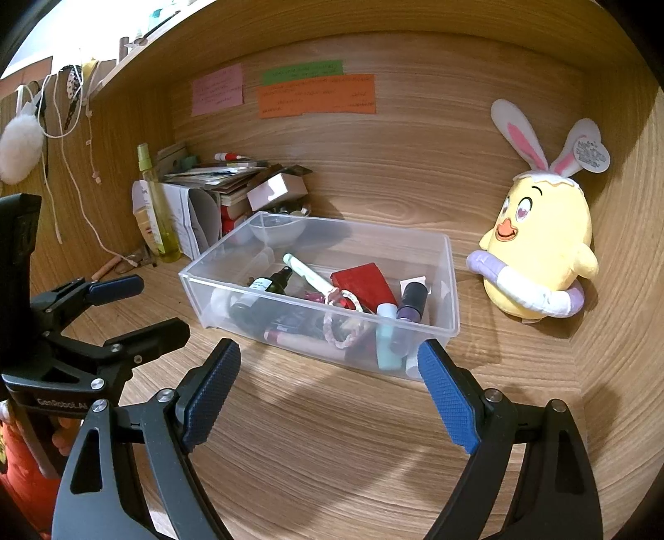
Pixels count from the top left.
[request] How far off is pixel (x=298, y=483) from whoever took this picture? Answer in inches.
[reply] 5.5 inches.
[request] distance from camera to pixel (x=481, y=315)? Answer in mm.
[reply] 269 millimetres.
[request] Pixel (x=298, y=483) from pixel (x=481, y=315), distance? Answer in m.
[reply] 0.265 metres.
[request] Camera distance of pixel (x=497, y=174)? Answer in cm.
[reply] 28.4 centimetres.
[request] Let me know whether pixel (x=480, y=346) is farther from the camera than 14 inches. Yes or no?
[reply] No.
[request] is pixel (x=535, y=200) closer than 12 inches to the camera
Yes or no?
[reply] Yes.
